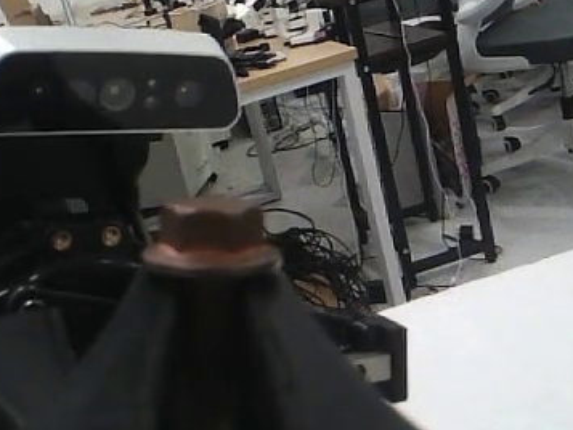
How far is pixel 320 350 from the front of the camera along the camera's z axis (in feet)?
0.315

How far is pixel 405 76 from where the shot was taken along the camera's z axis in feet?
7.709

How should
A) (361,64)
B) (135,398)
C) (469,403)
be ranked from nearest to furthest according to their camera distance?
(135,398)
(469,403)
(361,64)

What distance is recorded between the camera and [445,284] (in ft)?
7.409

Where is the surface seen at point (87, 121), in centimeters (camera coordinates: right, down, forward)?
(-5.0, -2.3, 19.3)

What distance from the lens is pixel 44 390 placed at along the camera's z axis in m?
0.157

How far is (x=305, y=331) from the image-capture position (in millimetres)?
100

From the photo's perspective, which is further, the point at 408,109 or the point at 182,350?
the point at 408,109

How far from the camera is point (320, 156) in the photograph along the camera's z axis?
3323 millimetres

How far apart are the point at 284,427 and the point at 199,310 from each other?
0.021 meters

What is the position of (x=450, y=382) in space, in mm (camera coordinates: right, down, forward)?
(122, 124, 636)

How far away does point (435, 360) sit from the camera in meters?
0.665

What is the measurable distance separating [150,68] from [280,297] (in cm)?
10.5

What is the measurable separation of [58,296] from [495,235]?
2354 millimetres

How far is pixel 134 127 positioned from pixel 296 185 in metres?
2.899

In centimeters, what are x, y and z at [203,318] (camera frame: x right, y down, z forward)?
(-1.1, 1.3, 10.1)

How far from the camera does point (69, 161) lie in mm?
203

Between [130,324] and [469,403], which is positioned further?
[469,403]

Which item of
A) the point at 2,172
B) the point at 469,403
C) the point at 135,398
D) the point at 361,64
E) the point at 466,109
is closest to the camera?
the point at 135,398

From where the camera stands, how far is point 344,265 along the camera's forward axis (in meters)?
2.184

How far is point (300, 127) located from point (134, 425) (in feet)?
11.376

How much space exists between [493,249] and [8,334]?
2.242m
